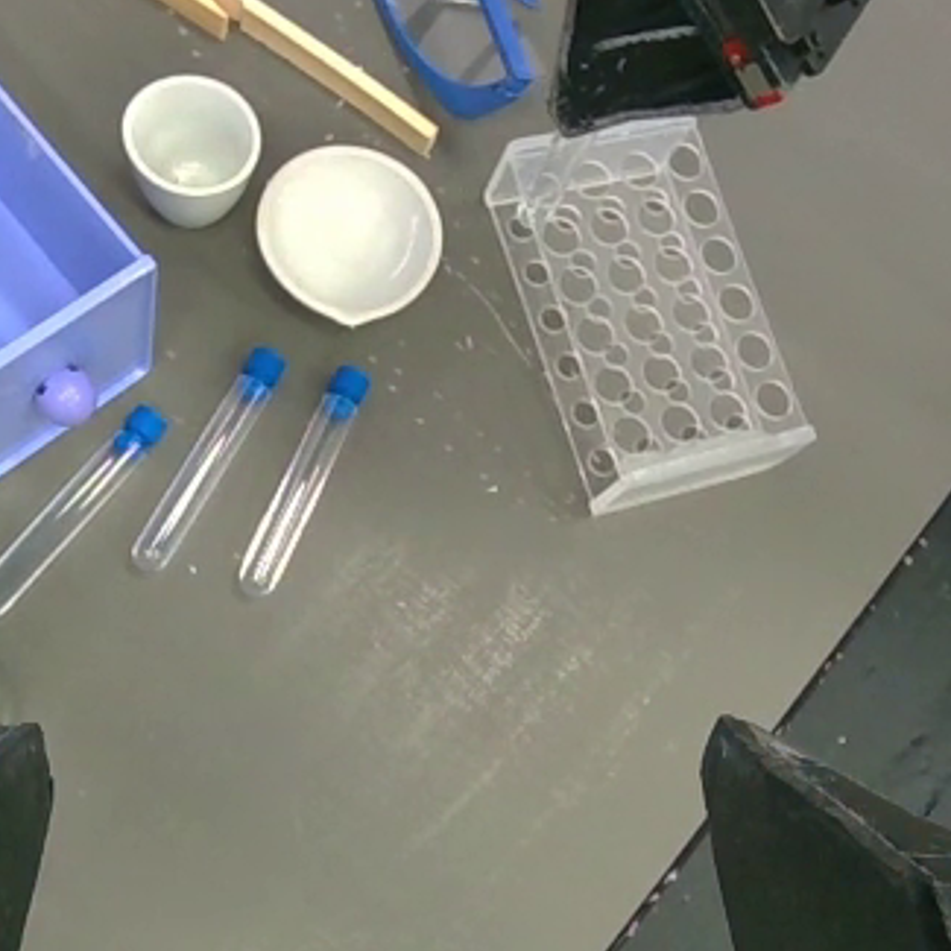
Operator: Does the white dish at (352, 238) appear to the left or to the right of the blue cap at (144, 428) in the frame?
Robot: right
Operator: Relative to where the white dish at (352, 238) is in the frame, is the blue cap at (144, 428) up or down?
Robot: down
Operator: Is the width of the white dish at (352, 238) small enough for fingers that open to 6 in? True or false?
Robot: true
